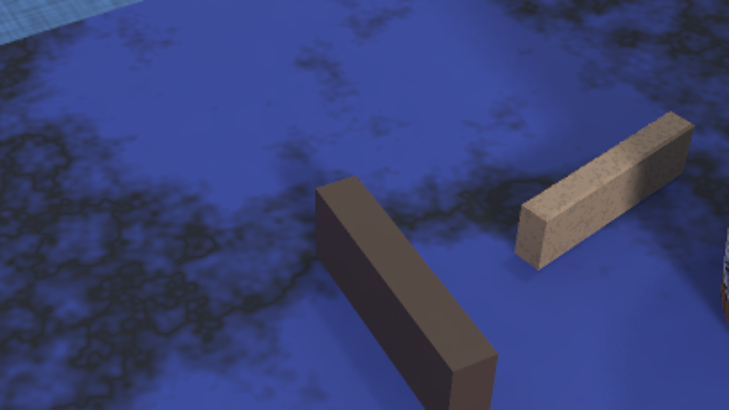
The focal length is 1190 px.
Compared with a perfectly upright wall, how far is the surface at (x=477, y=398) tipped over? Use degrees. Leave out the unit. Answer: 0
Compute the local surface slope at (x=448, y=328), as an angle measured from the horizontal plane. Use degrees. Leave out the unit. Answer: 0
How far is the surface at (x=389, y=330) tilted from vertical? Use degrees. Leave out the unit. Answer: 0
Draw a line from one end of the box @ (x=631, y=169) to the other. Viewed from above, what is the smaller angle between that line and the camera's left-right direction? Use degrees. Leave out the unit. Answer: 42
